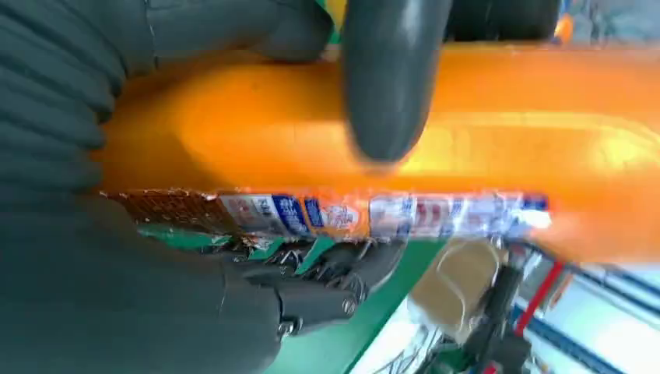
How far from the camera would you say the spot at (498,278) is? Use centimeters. 70.6 cm
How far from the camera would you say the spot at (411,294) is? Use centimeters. 74.3 cm
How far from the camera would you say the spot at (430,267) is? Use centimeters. 75.0 cm
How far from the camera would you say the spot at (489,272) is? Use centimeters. 70.6 cm
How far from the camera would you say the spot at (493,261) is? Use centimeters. 71.3 cm
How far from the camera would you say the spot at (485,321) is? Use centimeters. 71.5 cm
